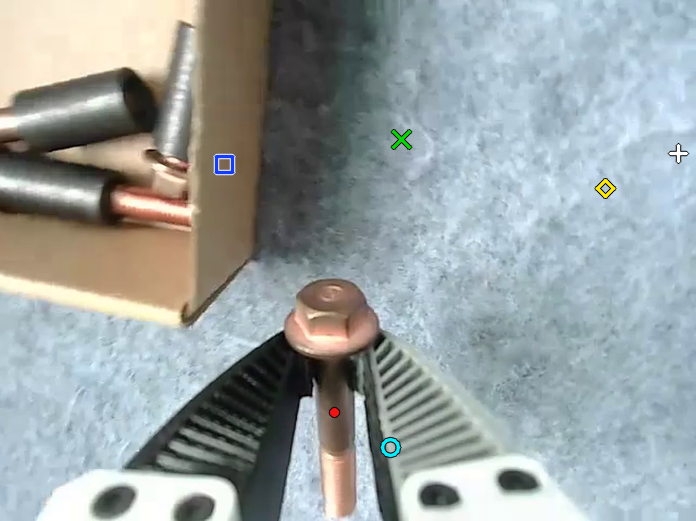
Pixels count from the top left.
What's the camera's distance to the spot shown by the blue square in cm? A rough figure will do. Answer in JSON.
{"estimate_cm": 12}
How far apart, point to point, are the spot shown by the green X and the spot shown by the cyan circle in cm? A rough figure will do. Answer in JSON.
{"estimate_cm": 9}
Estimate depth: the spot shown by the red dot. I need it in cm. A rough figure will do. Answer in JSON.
{"estimate_cm": 12}
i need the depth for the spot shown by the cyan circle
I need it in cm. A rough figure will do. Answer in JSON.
{"estimate_cm": 9}
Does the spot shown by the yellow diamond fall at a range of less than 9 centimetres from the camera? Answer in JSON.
{"estimate": false}
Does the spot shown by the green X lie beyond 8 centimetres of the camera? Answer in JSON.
{"estimate": true}
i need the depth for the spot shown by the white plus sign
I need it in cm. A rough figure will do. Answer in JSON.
{"estimate_cm": 13}
